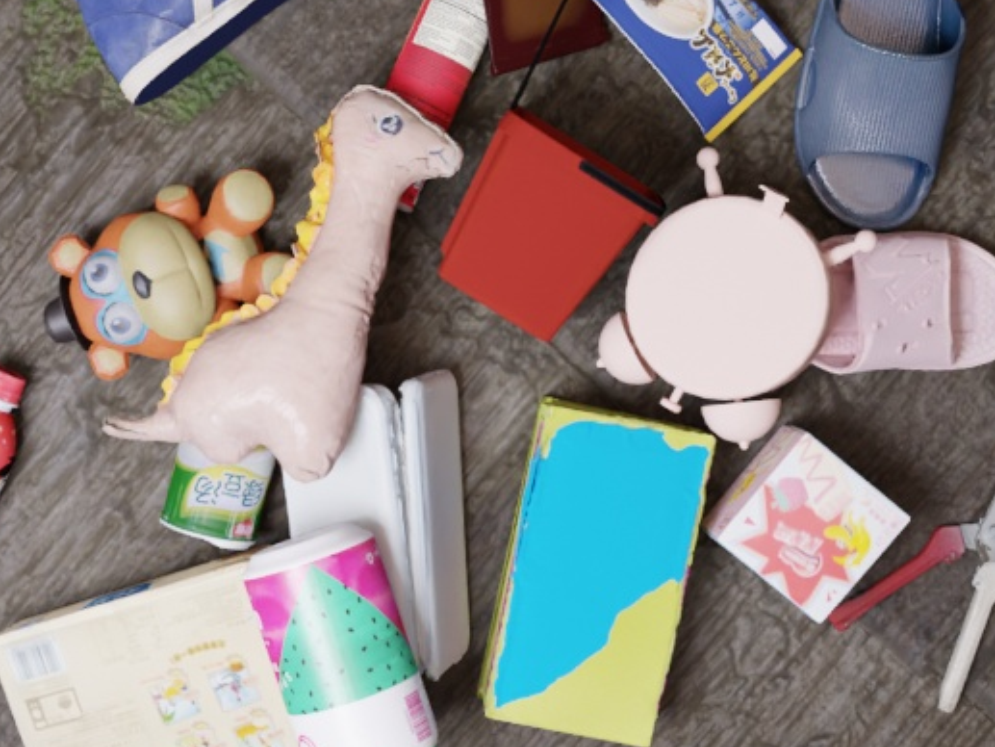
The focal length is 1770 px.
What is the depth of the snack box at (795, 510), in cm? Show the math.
Opposite edges: (743, 470), (868, 571)
Real size: about 10.9 cm
Size in pixels = sqrt((868 - 743)^2 + (571 - 470)^2) = 161 px
Distance from the camera = focal length * real size / size in pixels = 1770 * 10.9 / 161 = 119.8 cm
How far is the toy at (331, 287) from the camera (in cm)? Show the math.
Opposite edges: (447, 131), (209, 457)
Real size: about 25.7 cm
Size in pixels = sqrt((447 - 209)^2 + (457 - 131)^2) = 404 px
Distance from the camera = focal length * real size / size in pixels = 1770 * 25.7 / 404 = 112.6 cm
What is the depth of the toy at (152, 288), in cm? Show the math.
Opposite edges: (43, 319), (273, 209)
Real size: about 17.0 cm
Size in pixels = sqrt((273 - 43)^2 + (319 - 209)^2) = 255 px
Distance from the camera = focal length * real size / size in pixels = 1770 * 17.0 / 255 = 118.0 cm
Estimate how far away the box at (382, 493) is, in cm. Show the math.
Opposite edges: (418, 377), (431, 679)
Real size: about 20.5 cm
Size in pixels = sqrt((431 - 418)^2 + (679 - 377)^2) = 302 px
Distance from the camera = focal length * real size / size in pixels = 1770 * 20.5 / 302 = 120.1 cm
